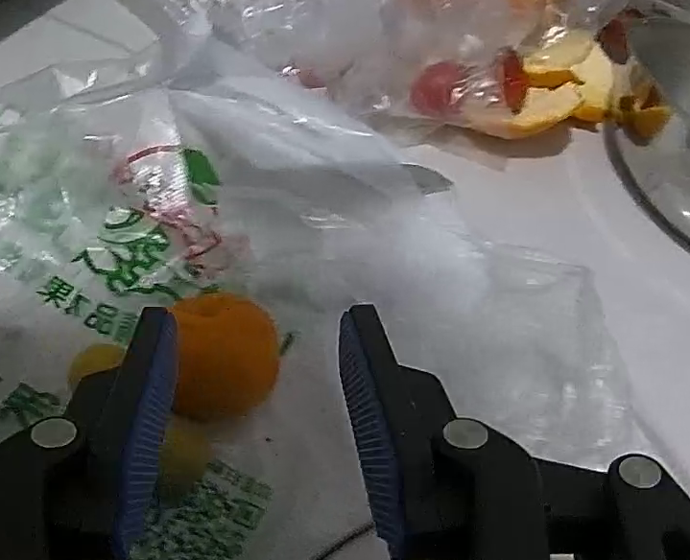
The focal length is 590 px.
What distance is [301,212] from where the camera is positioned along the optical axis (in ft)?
0.658

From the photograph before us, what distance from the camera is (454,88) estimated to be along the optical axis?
0.268m

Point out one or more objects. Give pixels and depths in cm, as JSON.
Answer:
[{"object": "tangerine", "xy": [221, 343], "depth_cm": 16.4}]

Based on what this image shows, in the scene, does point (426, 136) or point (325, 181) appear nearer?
point (325, 181)

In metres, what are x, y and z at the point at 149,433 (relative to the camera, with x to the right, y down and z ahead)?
(-0.031, 0.027, 0.092)

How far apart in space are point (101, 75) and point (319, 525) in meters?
0.176

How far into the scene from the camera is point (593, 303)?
6.71 inches

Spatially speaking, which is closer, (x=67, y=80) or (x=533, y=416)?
(x=533, y=416)

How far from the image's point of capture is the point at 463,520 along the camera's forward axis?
7.4 centimetres

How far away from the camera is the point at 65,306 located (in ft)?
0.642

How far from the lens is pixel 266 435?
0.600 feet

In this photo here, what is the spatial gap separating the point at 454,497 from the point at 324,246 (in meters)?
0.136

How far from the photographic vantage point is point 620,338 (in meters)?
0.233

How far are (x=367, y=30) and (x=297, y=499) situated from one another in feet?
0.628

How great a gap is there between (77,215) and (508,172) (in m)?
0.202

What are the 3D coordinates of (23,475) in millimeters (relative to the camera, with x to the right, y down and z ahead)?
(-42, 29, 70)

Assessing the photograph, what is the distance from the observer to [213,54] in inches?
7.42

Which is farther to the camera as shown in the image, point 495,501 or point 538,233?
point 538,233
